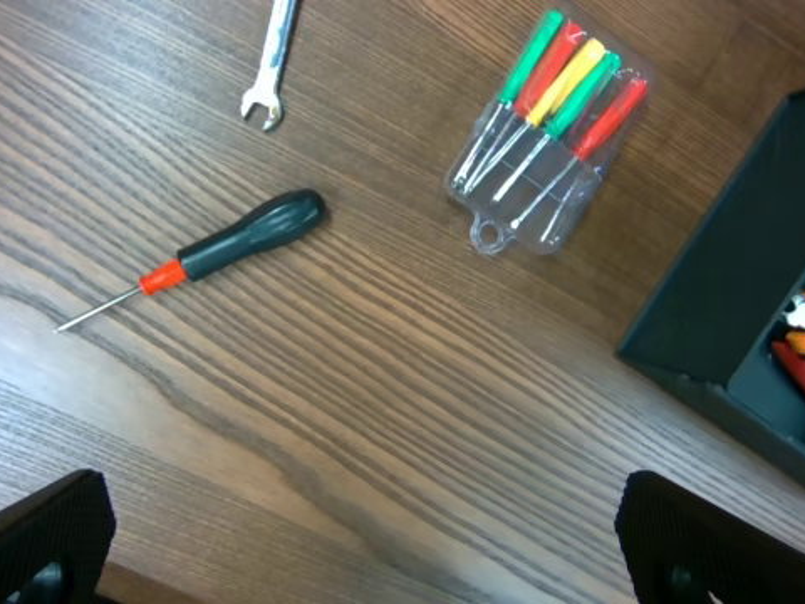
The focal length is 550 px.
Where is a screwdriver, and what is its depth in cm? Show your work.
Pixel: (289, 215)
Edge pixels: (60, 331), (322, 200)
Size in the image = √((322 − 60)² + (331 − 200)²) = 293 px
Physical size ≈ 14.9 cm
Distance from the camera = focal length × physical size / size in the image = 550 × 14.9 / 293 = 28.0 cm
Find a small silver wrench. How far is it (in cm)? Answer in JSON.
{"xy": [262, 94], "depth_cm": 27.0}
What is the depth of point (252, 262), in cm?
28.3
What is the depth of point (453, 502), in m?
0.313
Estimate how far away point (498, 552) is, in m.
0.320
